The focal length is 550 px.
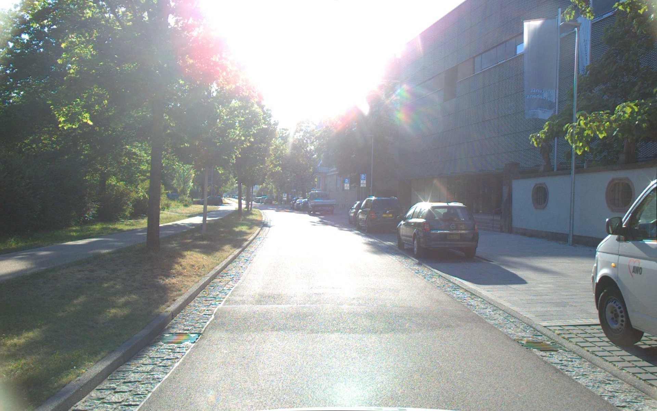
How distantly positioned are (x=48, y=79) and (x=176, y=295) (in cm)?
1895

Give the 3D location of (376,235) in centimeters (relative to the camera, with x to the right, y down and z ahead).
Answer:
(185, 138, 2389)

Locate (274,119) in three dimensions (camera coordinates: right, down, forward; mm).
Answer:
(-3693, -4939, 34465)

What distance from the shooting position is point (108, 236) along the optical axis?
18.1m

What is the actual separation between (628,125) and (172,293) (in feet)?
41.8

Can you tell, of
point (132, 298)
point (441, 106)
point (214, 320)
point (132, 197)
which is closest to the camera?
point (214, 320)

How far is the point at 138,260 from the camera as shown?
10914 millimetres

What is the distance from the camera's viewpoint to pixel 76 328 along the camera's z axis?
623 centimetres

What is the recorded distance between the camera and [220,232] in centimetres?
2206

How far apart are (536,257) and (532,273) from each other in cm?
293

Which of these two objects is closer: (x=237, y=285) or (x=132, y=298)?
(x=132, y=298)

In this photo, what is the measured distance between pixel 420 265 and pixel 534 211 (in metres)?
10.6

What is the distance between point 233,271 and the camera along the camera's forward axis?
471 inches

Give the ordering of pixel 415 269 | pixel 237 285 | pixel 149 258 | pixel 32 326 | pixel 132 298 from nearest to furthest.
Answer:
pixel 32 326 → pixel 132 298 → pixel 237 285 → pixel 149 258 → pixel 415 269

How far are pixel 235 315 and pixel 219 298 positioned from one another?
54.4 inches

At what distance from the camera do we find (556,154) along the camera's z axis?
24.3 metres

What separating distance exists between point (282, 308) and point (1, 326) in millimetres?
3488

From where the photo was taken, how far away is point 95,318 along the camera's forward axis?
6767mm

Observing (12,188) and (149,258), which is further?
(12,188)

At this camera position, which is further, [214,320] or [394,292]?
[394,292]

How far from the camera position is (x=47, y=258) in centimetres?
1156

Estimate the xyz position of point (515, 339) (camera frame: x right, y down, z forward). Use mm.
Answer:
(2168, 1563, 6609)

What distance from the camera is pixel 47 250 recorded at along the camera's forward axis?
1302cm
